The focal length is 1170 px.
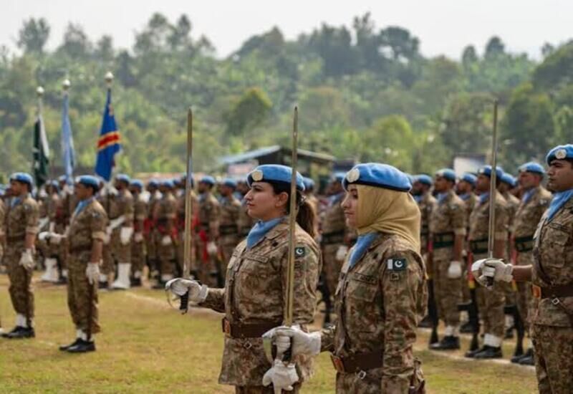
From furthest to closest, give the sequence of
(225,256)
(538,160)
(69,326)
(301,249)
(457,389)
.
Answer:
(538,160), (225,256), (69,326), (457,389), (301,249)

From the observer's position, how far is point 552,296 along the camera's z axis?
715cm

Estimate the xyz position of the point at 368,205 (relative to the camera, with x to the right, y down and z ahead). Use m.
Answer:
(0.38, 0.04, 5.46)

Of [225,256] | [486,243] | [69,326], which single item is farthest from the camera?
[225,256]

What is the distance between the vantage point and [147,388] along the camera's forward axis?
1086 centimetres

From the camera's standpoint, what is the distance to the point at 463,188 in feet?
48.4

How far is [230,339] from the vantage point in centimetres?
652

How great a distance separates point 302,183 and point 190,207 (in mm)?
758

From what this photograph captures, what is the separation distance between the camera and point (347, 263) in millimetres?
5617

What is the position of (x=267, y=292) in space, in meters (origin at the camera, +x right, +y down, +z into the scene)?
(-0.10, 0.52, 6.39)

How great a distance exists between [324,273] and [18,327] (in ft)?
14.9

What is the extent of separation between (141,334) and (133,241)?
25.4 ft

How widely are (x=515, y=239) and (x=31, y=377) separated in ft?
16.9

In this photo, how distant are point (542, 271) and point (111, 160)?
49.1 ft

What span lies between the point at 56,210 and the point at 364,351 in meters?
19.1

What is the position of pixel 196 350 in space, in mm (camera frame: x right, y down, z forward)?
(-1037, 1772, 13492)

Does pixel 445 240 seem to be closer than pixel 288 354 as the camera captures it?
No

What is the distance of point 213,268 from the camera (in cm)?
2011

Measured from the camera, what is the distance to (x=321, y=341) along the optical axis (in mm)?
5570

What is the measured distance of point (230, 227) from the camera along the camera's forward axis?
62.9ft

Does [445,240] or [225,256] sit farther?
[225,256]

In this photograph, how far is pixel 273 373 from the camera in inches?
207

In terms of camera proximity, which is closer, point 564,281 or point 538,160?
point 564,281
